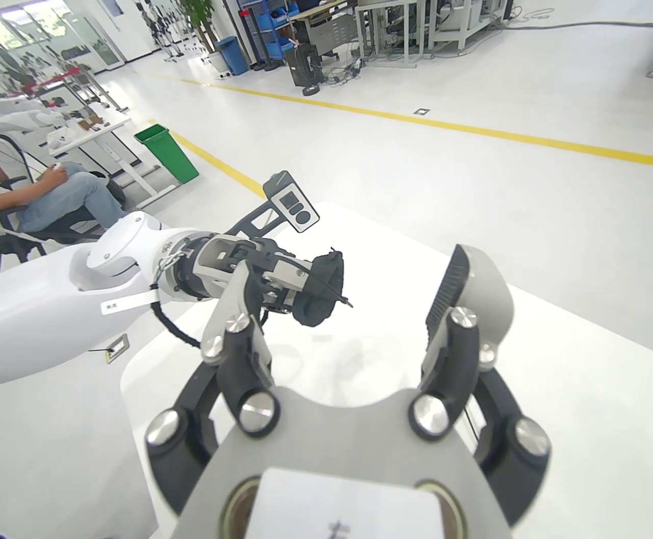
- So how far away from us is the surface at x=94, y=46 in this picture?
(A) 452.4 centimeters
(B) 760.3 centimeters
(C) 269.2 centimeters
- (A)
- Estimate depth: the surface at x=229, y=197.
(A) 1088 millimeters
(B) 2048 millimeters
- (B)
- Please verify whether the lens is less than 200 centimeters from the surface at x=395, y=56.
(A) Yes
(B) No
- (B)
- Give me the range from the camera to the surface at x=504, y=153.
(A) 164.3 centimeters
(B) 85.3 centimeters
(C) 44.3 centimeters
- (A)
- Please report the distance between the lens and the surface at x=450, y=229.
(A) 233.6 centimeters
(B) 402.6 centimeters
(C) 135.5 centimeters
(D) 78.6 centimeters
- (C)
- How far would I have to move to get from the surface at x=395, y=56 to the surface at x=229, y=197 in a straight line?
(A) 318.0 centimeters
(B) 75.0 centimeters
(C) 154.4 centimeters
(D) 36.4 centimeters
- (A)
